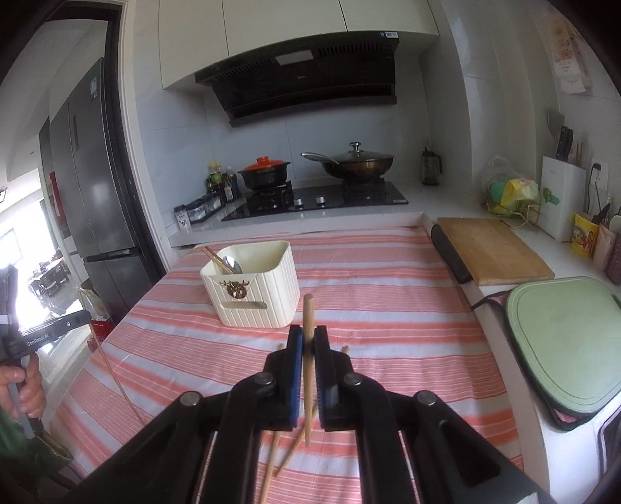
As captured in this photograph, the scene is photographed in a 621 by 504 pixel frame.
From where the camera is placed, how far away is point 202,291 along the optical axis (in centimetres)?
59.0

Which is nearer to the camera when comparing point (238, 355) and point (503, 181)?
point (238, 355)

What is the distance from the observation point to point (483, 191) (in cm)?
65.5

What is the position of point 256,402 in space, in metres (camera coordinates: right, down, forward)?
(-0.016, 0.043, 0.066)

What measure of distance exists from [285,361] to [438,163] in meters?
1.206

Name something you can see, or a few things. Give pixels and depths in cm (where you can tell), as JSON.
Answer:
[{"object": "spoon", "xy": [233, 266], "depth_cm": 50.9}, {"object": "green board", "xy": [563, 333]}, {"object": "wooden cutting board", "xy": [493, 252], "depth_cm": 39.8}, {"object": "fridge", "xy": [93, 186]}, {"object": "holder", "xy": [252, 287], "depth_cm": 39.9}]

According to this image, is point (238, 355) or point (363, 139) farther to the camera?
point (363, 139)

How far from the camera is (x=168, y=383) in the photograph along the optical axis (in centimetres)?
34.2

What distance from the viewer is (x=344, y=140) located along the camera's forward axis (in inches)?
44.70

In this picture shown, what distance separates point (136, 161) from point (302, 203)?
72.7cm

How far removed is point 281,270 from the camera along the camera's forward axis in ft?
1.336

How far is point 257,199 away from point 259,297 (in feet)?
2.458

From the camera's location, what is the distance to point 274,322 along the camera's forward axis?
1.430 ft

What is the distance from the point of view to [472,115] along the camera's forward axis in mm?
557

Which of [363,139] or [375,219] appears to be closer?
[375,219]

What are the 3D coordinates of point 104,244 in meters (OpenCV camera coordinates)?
(-1.145, -0.134, 0.986)

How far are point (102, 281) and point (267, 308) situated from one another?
1507mm

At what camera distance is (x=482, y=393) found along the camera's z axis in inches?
9.18
